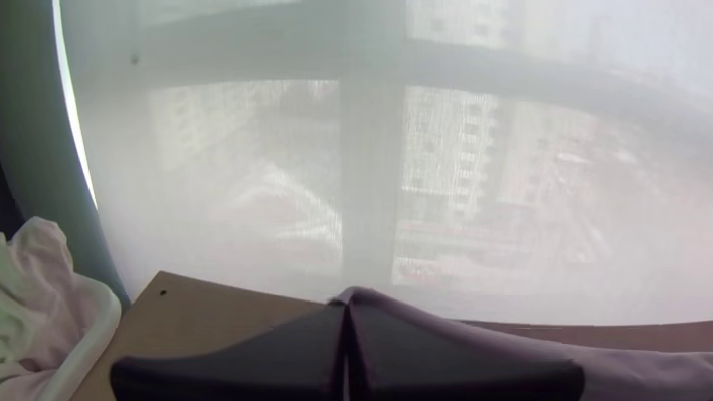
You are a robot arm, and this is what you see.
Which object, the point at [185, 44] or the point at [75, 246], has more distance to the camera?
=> point at [75, 246]
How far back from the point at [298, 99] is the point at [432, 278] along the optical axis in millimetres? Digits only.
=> 95
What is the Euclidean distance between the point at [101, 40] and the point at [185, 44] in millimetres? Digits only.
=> 188
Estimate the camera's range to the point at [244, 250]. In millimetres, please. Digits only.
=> 545
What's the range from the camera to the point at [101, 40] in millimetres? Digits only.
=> 406
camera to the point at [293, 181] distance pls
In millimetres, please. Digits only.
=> 477
